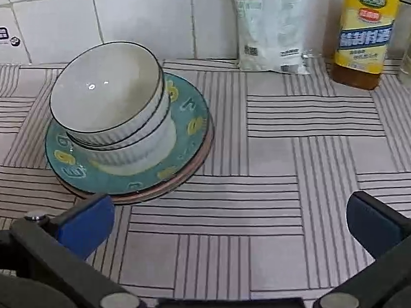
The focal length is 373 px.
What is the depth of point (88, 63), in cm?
38.5
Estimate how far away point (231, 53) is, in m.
0.596
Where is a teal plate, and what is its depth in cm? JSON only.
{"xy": [192, 117], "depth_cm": 44.5}
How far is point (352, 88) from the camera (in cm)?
53.5
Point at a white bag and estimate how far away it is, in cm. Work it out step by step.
Pixel: (274, 27)
Endpoints: (237, 25), (306, 27)
Size in pixels = sqrt((306 - 237)^2 + (27 - 25)^2) = 69 px
Physical size ≈ 9.8 cm
Distance = focal length * physical size / size in pixels = 373 * 9.8 / 69 = 53.0 cm
